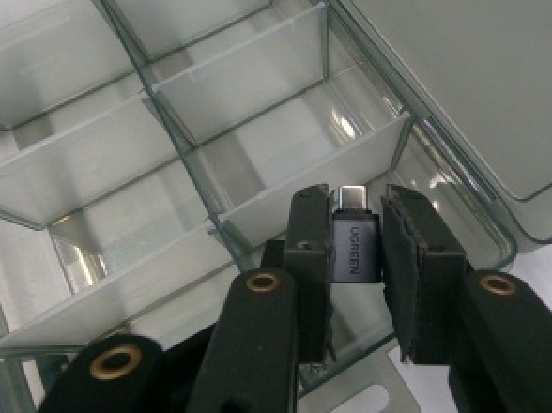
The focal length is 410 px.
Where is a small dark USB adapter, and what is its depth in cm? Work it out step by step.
Location: (355, 222)
Edge pixels: (356, 186), (356, 282)
Size in pixels = 282 - 186 = 96 px
Actual size: about 2.3 cm
Distance from the camera = focal length * actual size / size in pixels = 410 * 2.3 / 96 = 9.8 cm
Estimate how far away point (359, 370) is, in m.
0.102
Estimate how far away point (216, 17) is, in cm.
17.6
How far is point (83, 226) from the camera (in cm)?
15.4
